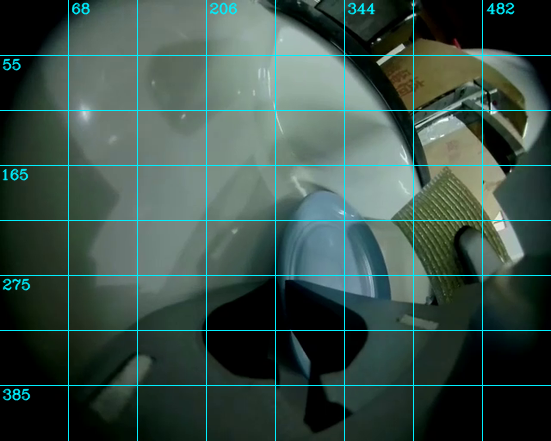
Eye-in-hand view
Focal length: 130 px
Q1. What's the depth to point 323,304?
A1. It's about 62mm away.

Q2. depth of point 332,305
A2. 59mm or so.

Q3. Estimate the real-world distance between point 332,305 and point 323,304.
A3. About 5mm, straight-line.

